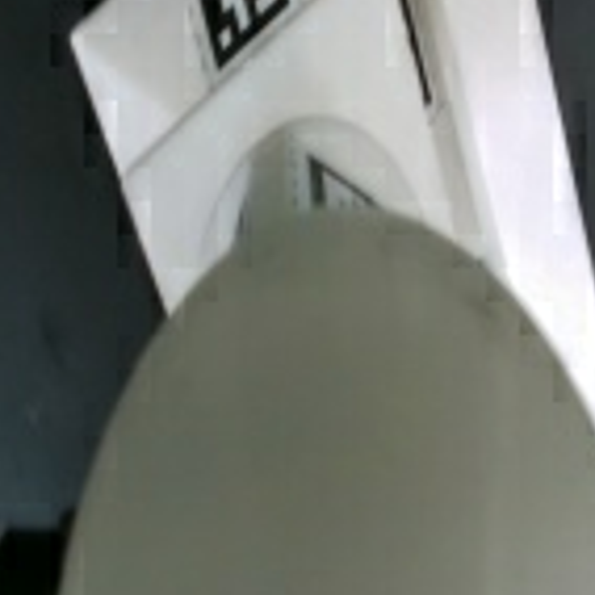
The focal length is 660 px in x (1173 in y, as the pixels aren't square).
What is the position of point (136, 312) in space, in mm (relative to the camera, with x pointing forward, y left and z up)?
(196, 48, -2)

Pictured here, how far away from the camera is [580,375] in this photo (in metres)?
0.181

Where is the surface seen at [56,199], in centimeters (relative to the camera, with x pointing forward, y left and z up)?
(18.6, 6.8, 1.6)

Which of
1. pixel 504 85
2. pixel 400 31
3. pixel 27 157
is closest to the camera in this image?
pixel 400 31

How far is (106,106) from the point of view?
170mm

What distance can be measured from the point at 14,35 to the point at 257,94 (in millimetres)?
88

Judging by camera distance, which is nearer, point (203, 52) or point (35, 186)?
point (203, 52)

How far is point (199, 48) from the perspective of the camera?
16.2 cm

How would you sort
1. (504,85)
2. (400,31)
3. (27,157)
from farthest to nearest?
1. (27,157)
2. (504,85)
3. (400,31)

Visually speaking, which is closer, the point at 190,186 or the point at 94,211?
the point at 190,186

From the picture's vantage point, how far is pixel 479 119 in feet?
0.531

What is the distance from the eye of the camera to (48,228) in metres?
0.188

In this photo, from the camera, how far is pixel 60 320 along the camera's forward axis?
0.194 m

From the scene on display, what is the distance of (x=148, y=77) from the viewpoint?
16.6 centimetres

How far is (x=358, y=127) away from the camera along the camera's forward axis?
12.6 cm

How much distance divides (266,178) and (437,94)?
0.071 meters

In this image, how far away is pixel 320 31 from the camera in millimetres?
122

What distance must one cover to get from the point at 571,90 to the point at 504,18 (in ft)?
0.162

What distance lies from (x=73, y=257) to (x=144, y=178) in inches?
2.95

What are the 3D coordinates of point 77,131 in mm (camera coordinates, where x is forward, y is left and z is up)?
(183, 61, 26)

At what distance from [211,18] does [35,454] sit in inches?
3.78

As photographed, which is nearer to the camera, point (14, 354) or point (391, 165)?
point (391, 165)
